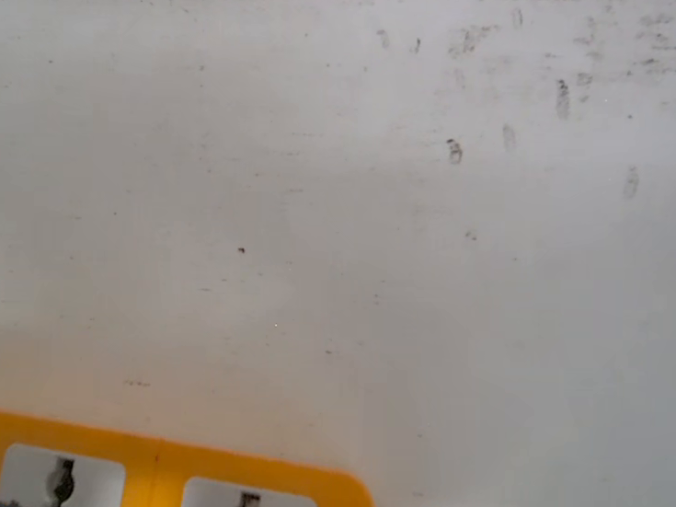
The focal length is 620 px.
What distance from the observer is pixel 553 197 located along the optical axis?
21.3 centimetres

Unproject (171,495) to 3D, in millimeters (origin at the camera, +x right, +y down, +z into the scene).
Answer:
(-43, 57, 151)

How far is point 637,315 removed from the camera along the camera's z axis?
20.2 cm

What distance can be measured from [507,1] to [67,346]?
0.191 meters

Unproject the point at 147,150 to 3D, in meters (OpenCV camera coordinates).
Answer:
(-0.069, -0.034, 0.215)

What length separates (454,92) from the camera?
0.224 metres

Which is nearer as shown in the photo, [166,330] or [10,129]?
[166,330]

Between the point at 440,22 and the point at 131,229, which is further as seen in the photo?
the point at 440,22

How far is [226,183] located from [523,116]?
10.2cm

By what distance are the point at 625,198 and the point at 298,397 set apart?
0.119m

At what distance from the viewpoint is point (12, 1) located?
23.4 cm

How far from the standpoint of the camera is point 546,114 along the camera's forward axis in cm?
22.2

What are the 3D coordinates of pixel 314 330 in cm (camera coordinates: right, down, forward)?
(-0.9, 2.3, 19.7)

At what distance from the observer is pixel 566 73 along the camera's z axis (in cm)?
22.7

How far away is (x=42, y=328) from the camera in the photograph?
0.193 m

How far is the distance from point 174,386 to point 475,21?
0.159 m

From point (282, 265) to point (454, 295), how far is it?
0.055m

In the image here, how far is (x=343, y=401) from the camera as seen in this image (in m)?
0.190

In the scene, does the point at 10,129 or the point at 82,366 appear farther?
the point at 10,129

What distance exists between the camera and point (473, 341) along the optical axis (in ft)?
0.649

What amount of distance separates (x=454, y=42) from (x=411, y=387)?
0.115 m
